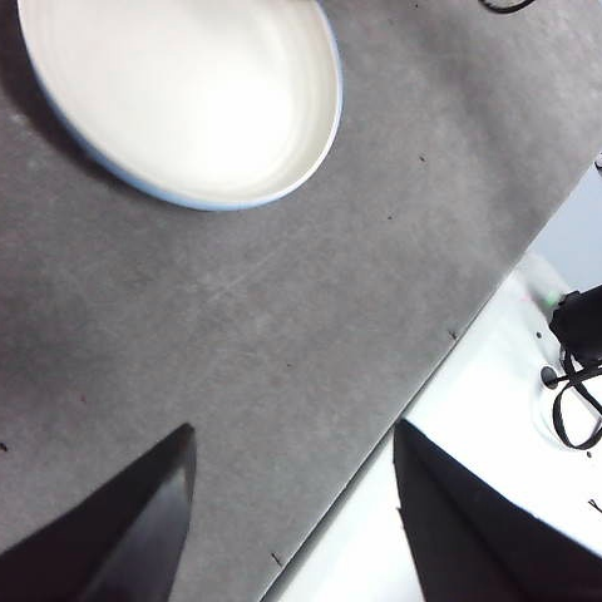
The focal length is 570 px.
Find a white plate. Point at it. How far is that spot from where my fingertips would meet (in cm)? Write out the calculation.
Where the fingertips would meet: at (301, 438), depth ≈ 12.3 cm
White plate: at (207, 100), depth ≈ 40.4 cm
Ahead = object depth - fingertip depth = 40.4 - 12.3 = 28.1 cm
Right of the fingertips ≈ -6.4 cm
Down from the fingertips ≈ -17.2 cm
Straight-line distance = √(ahead² + right² + down²) = √(28.1² + (-6.4)² + (-17.2)²) = 33.6 cm
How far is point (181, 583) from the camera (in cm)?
29.8
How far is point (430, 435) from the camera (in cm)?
41.0
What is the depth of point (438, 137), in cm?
52.6
